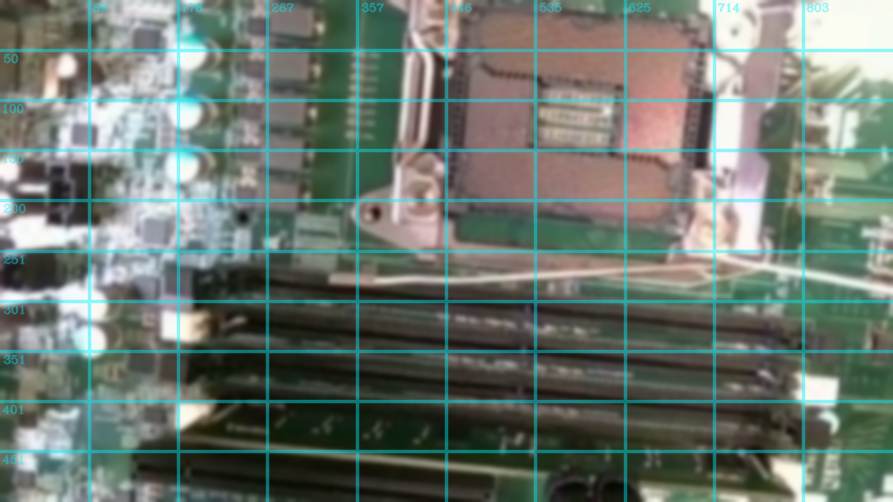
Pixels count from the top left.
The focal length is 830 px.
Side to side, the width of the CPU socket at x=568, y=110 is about 6.0 centimeters.
